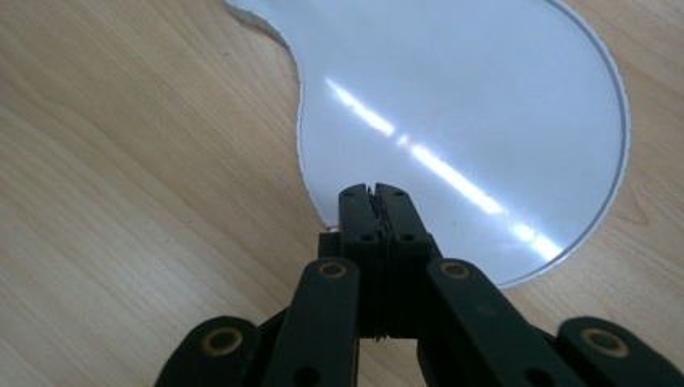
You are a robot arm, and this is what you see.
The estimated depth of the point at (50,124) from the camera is 22 centimetres.
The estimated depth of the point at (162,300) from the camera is 21 centimetres.
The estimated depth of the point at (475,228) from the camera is 18 centimetres.
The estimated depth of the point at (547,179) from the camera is 18 centimetres.
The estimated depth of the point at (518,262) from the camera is 18 centimetres.
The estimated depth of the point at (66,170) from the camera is 22 centimetres.
